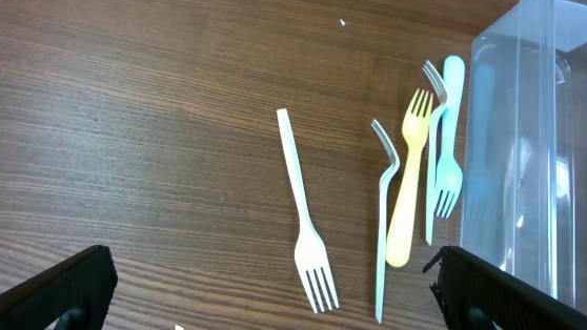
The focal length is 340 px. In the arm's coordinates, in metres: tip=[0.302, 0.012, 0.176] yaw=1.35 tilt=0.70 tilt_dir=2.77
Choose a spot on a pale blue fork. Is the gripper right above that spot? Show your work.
Pale blue fork: at (382, 242)
Where the gripper would land: (248, 236)
Offset right in the picture ≈ 0.114 m
Offset up in the picture ≈ -0.004 m
Picture right, in the arm's axes = (cos(yaw), sin(yaw)) = (cos(1.35), sin(1.35)) = (0.219, 0.976)
Picture up, in the arm's axes = (-sin(yaw), cos(yaw)) = (-0.976, 0.219)
Move = offset right · picture right + offset up · picture up = 0.114 · (0.219, 0.976) + (-0.004) · (-0.976, 0.219) = (0.029, 0.110) m
New position = tip + move = (0.302, 0.012) + (0.029, 0.110) = (0.331, 0.122) m
Distance to move = √(0.029² + 0.110²) = 0.114 m
Lined up (within 0.02 m)? 0.114 ≥ 0.02, so no
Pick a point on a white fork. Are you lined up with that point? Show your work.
White fork: at (304, 215)
Where the gripper would land: (248, 236)
Offset right in the picture ≈ 0.046 m
Offset up in the picture ≈ 0.018 m
Picture right, in the arm's axes = (cos(yaw), sin(yaw)) = (cos(1.35), sin(1.35)) = (0.219, 0.976)
Picture up, in the arm's axes = (-sin(yaw), cos(yaw)) = (-0.976, 0.219)
Move = offset right · picture right + offset up · picture up = 0.046 · (0.219, 0.976) + 0.018 · (-0.976, 0.219) = (-0.007, 0.049) m
New position = tip + move = (0.302, 0.012) + (-0.007, 0.049) = (0.295, 0.061) m
Distance to move = √((-0.007)² + 0.049²) = 0.049 m
Lined up (within 0.02 m)? 0.049 ≥ 0.02, so no
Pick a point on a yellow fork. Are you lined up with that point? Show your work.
Yellow fork: at (409, 183)
Where the gripper would land: (248, 236)
Offset right in the picture ≈ 0.140 m
Offset up in the picture ≈ 0.046 m
Picture right, in the arm's axes = (cos(yaw), sin(yaw)) = (cos(1.35), sin(1.35)) = (0.219, 0.976)
Picture up, in the arm's axes = (-sin(yaw), cos(yaw)) = (-0.976, 0.219)
Move = offset right · picture right + offset up · picture up = 0.140 · (0.219, 0.976) + 0.046 · (-0.976, 0.219) = (-0.014, 0.147) m
New position = tip + move = (0.302, 0.012) + (-0.014, 0.147) = (0.288, 0.159) m
Distance to move = √((-0.014)² + 0.147²) = 0.148 m
Lined up (within 0.02 m)? 0.148 ≥ 0.02, so no
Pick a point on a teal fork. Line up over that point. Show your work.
Teal fork: at (448, 151)
Where the gripper would land: (248, 236)
Offset right in the picture ≈ 0.182 m
Offset up in the picture ≈ 0.076 m
Picture right, in the arm's axes = (cos(yaw), sin(yaw)) = (cos(1.35), sin(1.35)) = (0.219, 0.976)
Picture up, in the arm's axes = (-sin(yaw), cos(yaw)) = (-0.976, 0.219)
Move = offset right · picture right + offset up · picture up = 0.182 · (0.219, 0.976) + 0.076 · (-0.976, 0.219) = (-0.034, 0.194) m
New position = tip + move = (0.302, 0.012) + (-0.034, 0.194) = (0.268, 0.206) m
Distance to move = √((-0.034)² + 0.194²) = 0.197 m
Already lined up (within 0.02 m)? 0.197 ≥ 0.02, so no
